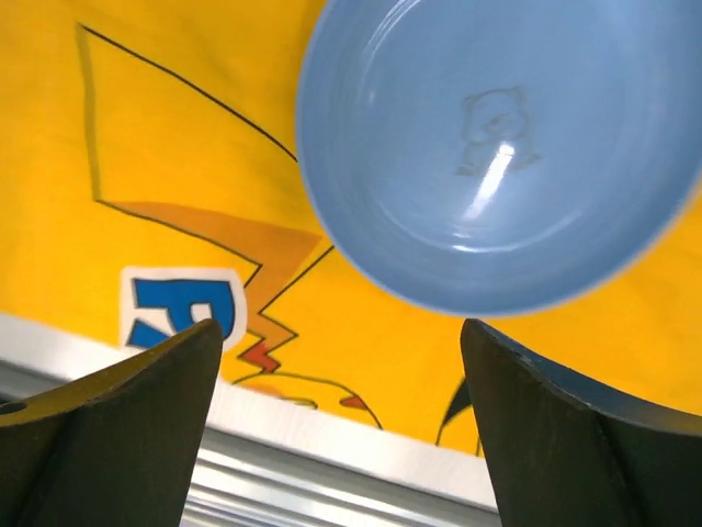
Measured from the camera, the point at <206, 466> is 34.9cm away.
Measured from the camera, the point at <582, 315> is 27.6cm away.
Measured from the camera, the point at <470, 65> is 21.7cm away.
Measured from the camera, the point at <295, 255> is 26.8cm away.
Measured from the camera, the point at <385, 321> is 28.5cm away.
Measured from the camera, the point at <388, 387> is 30.7cm away.
